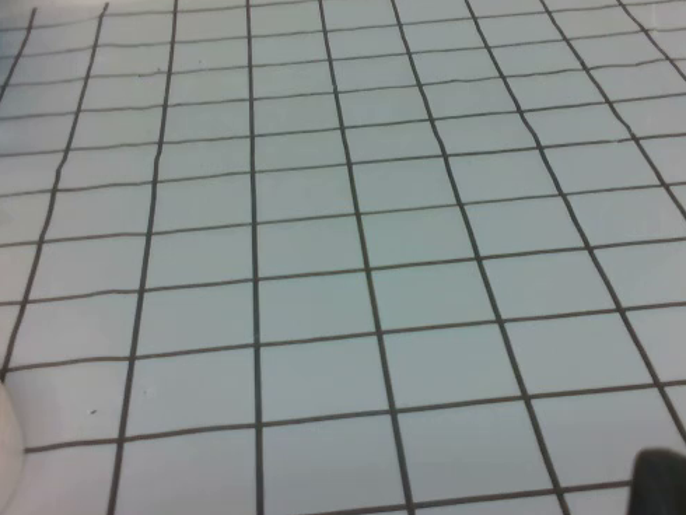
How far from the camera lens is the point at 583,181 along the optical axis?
39.9 centimetres

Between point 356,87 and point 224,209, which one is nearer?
point 224,209

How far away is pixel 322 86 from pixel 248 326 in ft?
0.628

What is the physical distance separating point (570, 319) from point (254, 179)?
16.4 cm

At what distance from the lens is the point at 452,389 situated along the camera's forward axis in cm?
30.2

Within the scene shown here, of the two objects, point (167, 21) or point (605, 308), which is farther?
point (167, 21)

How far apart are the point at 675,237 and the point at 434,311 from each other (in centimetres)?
11.5

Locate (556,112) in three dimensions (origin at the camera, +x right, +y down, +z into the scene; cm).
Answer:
(11.2, -7.6, 44.6)

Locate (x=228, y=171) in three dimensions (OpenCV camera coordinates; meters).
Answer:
(-0.055, -0.042, 0.412)

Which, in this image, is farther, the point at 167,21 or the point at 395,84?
the point at 167,21

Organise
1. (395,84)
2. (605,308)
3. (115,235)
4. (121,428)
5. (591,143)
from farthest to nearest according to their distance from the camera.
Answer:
1. (395,84)
2. (591,143)
3. (115,235)
4. (605,308)
5. (121,428)

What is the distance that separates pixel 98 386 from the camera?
307 millimetres

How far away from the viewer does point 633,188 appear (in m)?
0.393

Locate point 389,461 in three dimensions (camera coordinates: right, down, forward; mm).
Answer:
(16, 68, 279)

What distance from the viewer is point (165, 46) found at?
0.515m

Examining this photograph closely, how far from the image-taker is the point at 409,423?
292mm

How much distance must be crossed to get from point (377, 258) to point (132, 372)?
0.112 meters

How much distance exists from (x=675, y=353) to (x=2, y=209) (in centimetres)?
29.7

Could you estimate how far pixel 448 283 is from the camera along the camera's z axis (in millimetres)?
346

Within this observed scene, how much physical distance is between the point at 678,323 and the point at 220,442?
178 mm

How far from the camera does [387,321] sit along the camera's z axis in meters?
0.330

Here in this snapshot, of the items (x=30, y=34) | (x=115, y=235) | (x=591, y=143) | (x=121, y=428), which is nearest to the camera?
(x=121, y=428)

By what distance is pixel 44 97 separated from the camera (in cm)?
47.3
